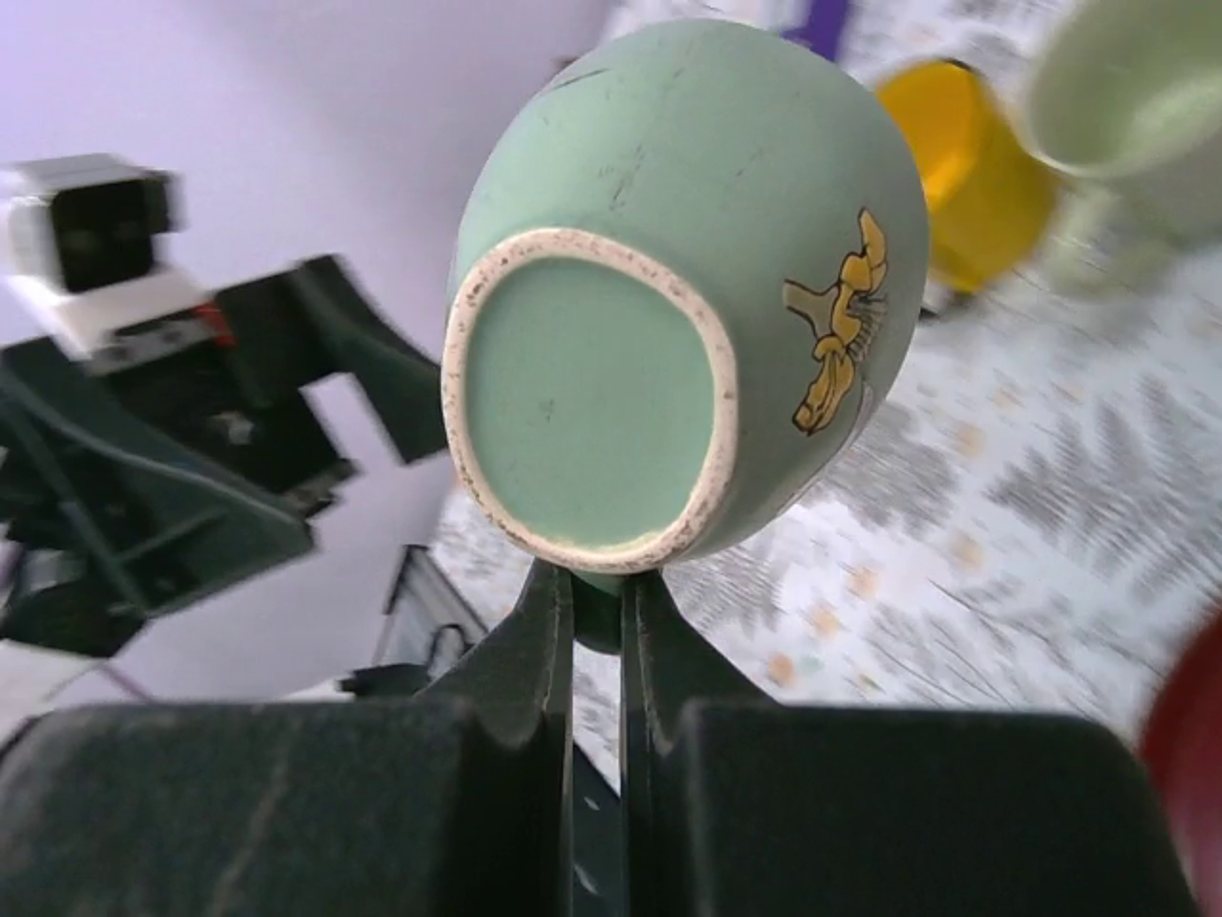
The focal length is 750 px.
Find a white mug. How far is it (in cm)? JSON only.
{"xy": [1121, 96], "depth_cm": 32.5}
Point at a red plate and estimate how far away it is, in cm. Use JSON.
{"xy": [1180, 744], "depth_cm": 29.0}
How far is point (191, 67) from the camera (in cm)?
65.8
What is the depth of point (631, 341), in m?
0.10
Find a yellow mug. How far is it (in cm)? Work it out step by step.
Pixel: (990, 199)
Endpoints: (942, 60), (1006, 270)
Span in pixels = sqrt((1006 - 942)**2 + (270 - 60)**2) = 220 px
Actual span ~ 10.6 cm
Depth = focal length * actual span / span in pixels = 750 * 10.6 / 220 = 36.1 cm
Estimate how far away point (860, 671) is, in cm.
41.5
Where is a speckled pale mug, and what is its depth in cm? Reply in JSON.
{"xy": [694, 253], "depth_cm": 9.2}
